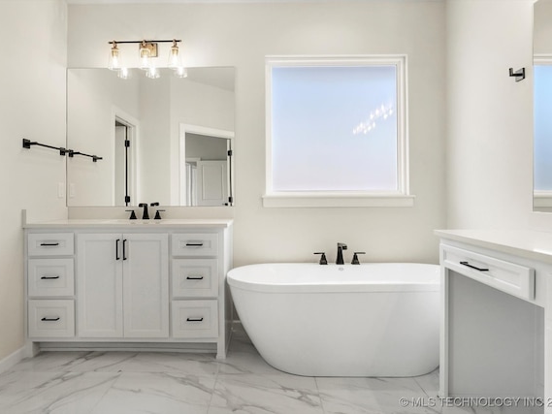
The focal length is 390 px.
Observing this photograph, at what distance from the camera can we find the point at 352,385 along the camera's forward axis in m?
2.18

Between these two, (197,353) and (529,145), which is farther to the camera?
(197,353)

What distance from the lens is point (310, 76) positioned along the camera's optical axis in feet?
10.5

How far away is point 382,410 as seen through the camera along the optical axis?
1.93 metres

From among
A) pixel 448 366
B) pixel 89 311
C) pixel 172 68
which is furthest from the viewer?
pixel 172 68

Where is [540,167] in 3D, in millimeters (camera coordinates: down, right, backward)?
(-199, 1322, -2003)

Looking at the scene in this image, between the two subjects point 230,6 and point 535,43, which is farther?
point 230,6

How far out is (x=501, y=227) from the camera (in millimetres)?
2377

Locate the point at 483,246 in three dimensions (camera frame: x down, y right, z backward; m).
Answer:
(0.16, 0.83, -1.60)

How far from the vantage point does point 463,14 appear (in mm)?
2799

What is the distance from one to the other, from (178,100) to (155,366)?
1934mm

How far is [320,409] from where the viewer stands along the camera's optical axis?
6.32 feet

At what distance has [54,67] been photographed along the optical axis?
2.87m

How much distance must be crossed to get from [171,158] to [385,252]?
1.83 m

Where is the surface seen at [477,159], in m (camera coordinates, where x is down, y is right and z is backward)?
(-0.32, 1.34, -2.65)

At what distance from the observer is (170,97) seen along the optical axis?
120 inches

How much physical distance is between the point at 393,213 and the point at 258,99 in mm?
1377

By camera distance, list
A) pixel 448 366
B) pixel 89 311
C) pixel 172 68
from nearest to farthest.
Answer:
1. pixel 448 366
2. pixel 89 311
3. pixel 172 68

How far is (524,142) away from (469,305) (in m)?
0.95

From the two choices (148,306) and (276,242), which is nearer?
(148,306)

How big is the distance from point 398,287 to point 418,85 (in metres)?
1.72

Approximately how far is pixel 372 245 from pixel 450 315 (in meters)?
1.14

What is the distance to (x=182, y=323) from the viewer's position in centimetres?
251
